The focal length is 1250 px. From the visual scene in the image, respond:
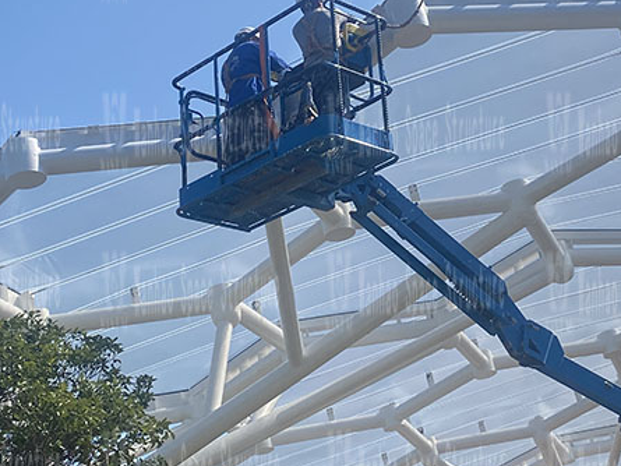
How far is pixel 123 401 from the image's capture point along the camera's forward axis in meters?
13.5

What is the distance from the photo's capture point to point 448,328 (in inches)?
942

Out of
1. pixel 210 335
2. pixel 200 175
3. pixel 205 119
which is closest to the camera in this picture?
pixel 205 119

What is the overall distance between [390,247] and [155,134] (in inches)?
196

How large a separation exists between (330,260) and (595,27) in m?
9.81

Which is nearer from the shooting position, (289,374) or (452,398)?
(289,374)

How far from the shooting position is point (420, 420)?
36.9 meters

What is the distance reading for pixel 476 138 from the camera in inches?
848

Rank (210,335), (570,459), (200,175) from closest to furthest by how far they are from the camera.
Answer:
(200,175) < (210,335) < (570,459)

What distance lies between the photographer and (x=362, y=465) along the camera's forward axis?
40594 millimetres

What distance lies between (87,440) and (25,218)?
9424 mm

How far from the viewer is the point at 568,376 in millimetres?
15406

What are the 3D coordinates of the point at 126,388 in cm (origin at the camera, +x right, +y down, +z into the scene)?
(-213, 180, 1473)

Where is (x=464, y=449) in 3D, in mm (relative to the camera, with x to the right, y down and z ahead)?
(4645, 6569, 37793)

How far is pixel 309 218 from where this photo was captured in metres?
23.1

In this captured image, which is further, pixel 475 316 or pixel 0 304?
pixel 0 304

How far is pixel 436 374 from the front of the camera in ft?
109

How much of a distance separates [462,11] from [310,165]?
375cm

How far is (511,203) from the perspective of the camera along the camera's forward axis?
2203 centimetres

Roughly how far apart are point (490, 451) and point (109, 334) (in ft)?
69.5

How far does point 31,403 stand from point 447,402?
23964mm

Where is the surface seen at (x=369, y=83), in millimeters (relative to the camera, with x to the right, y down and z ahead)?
(681, -1744, 14522)

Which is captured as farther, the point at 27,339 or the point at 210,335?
the point at 210,335
